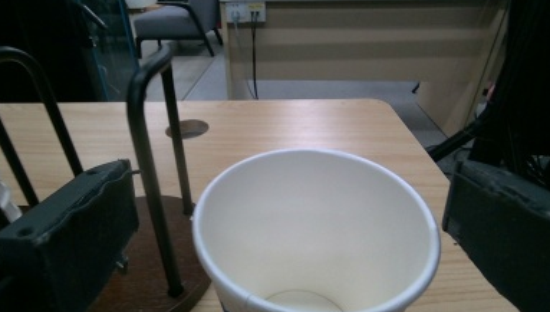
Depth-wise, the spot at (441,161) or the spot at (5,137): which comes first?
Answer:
The spot at (5,137)
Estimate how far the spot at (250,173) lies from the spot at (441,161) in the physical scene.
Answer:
Approx. 5.1 feet
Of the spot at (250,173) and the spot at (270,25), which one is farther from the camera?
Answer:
The spot at (270,25)
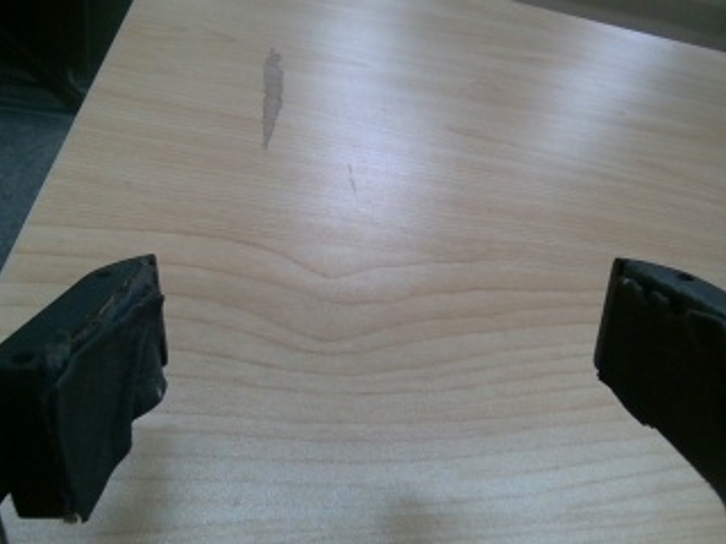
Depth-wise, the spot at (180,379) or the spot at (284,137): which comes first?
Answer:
The spot at (180,379)
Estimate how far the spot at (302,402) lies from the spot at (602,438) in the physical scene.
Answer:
Approx. 0.3 feet
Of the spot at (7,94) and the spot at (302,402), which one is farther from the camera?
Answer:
The spot at (7,94)
